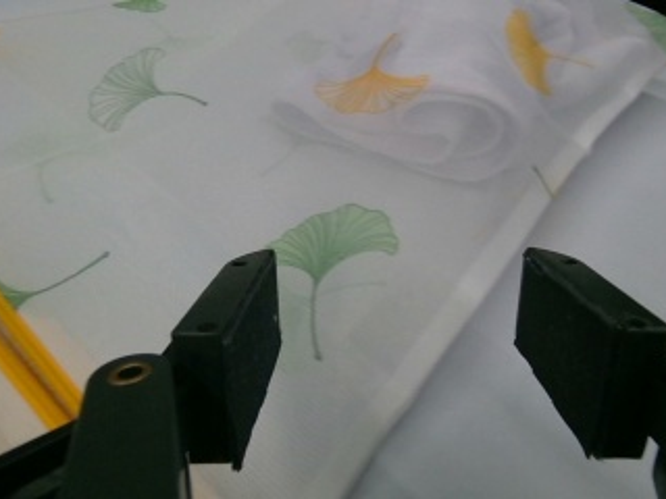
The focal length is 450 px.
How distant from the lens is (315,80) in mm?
235

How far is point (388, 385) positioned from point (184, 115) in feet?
0.56

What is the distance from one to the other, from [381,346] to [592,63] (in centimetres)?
21.3

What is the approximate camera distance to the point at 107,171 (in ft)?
0.71

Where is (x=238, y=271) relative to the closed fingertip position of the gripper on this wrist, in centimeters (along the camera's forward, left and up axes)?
(-2.0, 3.5, 0.4)

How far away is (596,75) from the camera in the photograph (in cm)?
24.8

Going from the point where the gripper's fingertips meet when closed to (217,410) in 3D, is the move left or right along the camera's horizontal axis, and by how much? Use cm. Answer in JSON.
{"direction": "left", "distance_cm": 3.4}

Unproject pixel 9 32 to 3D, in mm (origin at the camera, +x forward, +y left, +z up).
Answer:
(299, 205, 139)

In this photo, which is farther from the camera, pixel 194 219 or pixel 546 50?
pixel 546 50

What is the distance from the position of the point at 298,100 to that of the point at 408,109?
0.190 ft

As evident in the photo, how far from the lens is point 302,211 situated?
0.20m

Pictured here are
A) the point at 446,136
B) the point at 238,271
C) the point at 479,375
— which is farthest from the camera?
the point at 446,136

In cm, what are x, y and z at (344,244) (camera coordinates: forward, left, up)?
(19.2, -0.5, 0.2)

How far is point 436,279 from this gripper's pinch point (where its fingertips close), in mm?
76

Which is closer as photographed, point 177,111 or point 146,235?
point 146,235

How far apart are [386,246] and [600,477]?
11.2 cm

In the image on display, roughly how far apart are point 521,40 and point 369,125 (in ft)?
0.33

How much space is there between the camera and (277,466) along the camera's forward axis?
0.454 feet

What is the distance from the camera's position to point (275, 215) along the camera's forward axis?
0.20m

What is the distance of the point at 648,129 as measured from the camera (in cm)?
27.6

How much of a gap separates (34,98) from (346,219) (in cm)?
18.8

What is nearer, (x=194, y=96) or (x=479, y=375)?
(x=479, y=375)

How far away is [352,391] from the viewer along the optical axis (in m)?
0.15

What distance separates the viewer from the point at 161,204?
20.2 cm

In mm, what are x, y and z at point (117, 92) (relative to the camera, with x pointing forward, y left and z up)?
(251, 116, 85)

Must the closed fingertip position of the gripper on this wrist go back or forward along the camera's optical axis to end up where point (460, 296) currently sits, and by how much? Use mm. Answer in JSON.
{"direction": "forward", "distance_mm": 42}

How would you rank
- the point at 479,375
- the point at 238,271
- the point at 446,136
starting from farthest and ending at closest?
the point at 446,136
the point at 479,375
the point at 238,271
